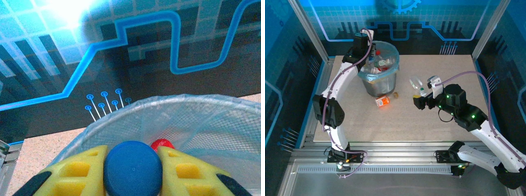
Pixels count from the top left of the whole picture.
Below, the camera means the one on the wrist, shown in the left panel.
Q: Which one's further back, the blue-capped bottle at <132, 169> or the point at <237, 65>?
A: the point at <237, 65>
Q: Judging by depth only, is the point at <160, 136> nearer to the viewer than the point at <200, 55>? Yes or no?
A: yes
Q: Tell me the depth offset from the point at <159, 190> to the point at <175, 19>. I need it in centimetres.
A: 21.0 cm
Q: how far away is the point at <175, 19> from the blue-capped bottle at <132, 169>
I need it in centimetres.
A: 28.3 cm
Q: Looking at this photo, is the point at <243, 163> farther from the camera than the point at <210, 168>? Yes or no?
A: yes
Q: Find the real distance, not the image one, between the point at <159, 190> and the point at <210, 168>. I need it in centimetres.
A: 2.5 cm
